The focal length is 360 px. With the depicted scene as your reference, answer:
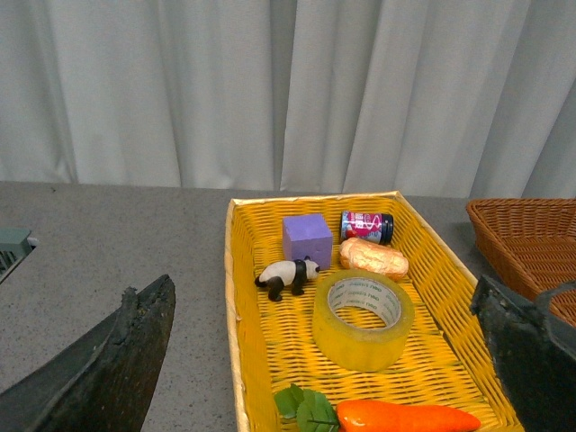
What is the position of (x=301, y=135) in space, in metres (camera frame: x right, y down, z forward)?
(0.026, -0.155, 0.650)

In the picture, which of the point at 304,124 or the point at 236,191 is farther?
the point at 236,191

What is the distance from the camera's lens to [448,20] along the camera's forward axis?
0.572 meters

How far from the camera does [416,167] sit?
0.720 metres

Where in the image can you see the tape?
[362, 320]

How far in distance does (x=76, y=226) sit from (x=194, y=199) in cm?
20.5

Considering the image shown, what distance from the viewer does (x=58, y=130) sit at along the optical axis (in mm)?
677

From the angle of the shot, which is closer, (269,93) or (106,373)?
(106,373)

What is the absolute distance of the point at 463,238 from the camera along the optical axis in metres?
0.623

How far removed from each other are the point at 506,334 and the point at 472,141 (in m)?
0.697

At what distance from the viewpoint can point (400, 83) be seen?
60.6 centimetres

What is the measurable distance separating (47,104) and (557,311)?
0.839m

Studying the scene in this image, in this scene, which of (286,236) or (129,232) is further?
(129,232)

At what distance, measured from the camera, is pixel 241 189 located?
0.737 metres

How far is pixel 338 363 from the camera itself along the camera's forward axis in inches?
15.33

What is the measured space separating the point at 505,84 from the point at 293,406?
658 millimetres

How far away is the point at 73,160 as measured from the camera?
2.300 ft

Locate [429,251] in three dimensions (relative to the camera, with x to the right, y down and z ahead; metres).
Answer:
(0.197, 0.042, 0.497)
